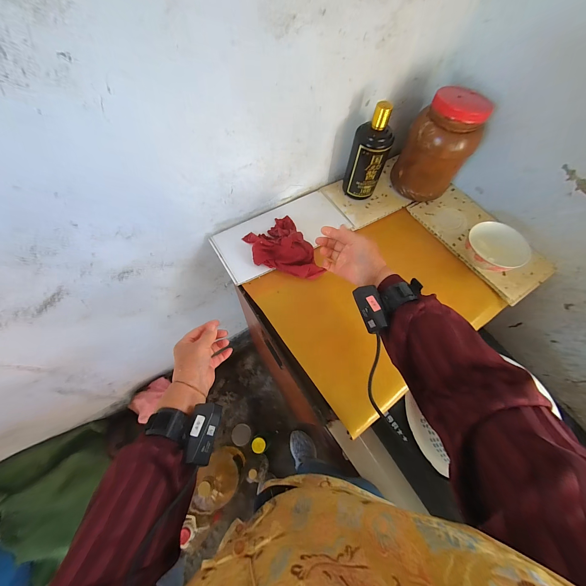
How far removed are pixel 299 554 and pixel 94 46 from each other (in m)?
0.52

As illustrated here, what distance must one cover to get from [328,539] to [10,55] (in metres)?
0.54

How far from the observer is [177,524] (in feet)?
0.98

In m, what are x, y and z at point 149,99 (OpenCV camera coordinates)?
(-0.184, -0.248, 0.322)

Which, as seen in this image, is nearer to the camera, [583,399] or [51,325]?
[51,325]

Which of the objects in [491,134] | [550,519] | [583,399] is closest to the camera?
[550,519]

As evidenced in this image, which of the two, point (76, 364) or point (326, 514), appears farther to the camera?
point (76, 364)

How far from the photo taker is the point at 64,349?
582 millimetres

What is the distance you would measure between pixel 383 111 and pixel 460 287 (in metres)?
0.39

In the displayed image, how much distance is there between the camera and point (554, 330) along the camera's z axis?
61.6 cm

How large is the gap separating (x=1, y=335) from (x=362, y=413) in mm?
679

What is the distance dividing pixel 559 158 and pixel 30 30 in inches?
30.23

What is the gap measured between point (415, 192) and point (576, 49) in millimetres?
293

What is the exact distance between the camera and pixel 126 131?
33.2 cm

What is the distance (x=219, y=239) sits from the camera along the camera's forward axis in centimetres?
55.1

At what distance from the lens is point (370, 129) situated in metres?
0.50

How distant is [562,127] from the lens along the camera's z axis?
439 mm

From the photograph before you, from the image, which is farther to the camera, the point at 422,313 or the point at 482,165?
the point at 482,165

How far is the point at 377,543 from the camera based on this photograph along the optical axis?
191 mm

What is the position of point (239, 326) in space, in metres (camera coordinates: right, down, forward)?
(-0.224, 0.139, 1.043)

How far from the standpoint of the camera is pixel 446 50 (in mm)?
509

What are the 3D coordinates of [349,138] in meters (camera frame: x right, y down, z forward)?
(0.127, -0.351, 0.567)

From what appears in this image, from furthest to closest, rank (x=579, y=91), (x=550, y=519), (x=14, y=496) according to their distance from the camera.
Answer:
(x=14, y=496) → (x=579, y=91) → (x=550, y=519)
